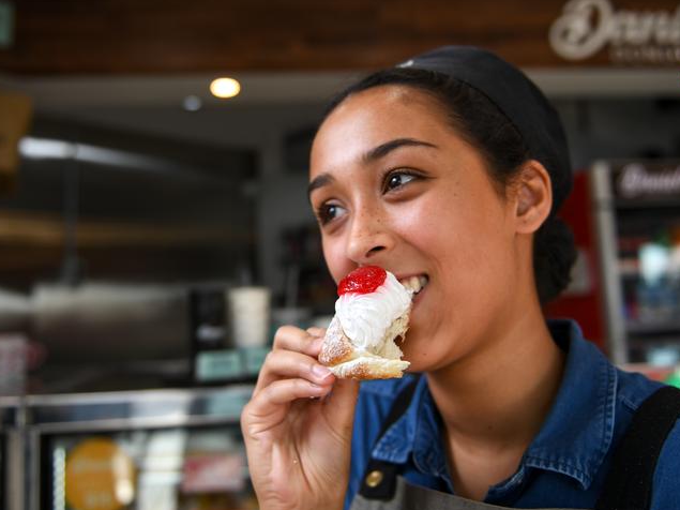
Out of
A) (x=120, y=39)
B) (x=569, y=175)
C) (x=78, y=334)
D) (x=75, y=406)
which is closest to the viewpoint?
(x=569, y=175)

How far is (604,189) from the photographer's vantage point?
4.55 m

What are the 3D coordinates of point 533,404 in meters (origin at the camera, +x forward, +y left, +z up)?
(1.27, -0.40, -0.31)

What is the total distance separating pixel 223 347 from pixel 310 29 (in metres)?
1.82

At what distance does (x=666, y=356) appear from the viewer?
14.8 feet

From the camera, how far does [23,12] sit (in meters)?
3.20

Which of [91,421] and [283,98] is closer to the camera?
[91,421]

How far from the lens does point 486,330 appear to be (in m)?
1.20

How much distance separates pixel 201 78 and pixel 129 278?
2.40m

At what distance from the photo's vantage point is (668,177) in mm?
4684

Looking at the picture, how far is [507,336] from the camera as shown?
1251 millimetres

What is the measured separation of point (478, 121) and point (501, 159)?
9cm

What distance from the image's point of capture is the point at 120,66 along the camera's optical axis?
3.20 m

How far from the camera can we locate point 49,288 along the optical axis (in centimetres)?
475

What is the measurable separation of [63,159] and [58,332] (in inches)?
52.9

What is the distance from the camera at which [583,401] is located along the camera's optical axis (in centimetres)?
118

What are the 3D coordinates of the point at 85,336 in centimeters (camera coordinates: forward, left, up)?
(488, 201, -65)

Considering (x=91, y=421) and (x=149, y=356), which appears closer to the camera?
(x=91, y=421)

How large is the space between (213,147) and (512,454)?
4.84 m

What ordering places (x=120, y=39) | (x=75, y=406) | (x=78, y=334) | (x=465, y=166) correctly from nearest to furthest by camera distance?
(x=465, y=166)
(x=75, y=406)
(x=120, y=39)
(x=78, y=334)

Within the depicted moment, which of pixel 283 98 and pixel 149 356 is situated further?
pixel 149 356

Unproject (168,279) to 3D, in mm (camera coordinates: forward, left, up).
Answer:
(5306, 1470, -207)

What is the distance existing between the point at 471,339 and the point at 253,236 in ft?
15.9
